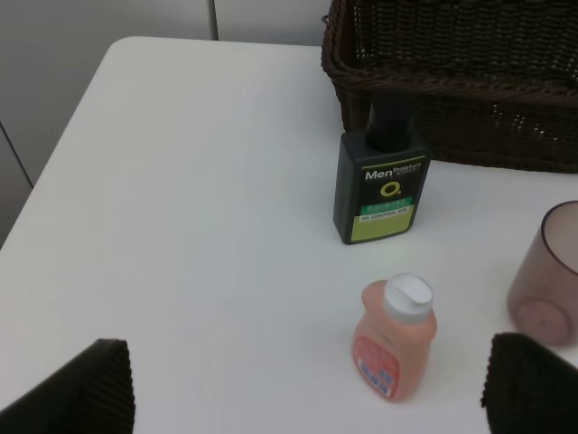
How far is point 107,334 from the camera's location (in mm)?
423

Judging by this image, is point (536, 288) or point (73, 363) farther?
point (536, 288)

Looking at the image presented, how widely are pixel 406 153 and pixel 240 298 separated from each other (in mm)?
173

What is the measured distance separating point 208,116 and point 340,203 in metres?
0.202

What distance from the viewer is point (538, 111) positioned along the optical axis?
1.516ft

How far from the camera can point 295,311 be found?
435mm

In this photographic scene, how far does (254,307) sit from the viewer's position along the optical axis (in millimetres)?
437

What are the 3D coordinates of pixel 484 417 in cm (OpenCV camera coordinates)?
(13.3, 13.7, 38.5)

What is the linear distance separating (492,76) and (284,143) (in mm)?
250

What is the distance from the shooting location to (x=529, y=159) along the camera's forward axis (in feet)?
1.696

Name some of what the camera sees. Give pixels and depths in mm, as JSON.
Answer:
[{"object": "pink bottle", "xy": [395, 340], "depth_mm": 338}]

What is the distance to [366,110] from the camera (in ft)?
1.609

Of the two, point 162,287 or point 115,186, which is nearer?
point 162,287

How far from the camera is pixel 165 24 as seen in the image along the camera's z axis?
0.672 meters

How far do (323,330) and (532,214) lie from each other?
22.4cm

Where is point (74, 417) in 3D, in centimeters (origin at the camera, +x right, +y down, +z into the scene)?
(-3.7, 3.3, 9.4)

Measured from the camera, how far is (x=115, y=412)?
0.365 ft

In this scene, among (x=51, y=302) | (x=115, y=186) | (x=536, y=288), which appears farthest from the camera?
(x=115, y=186)
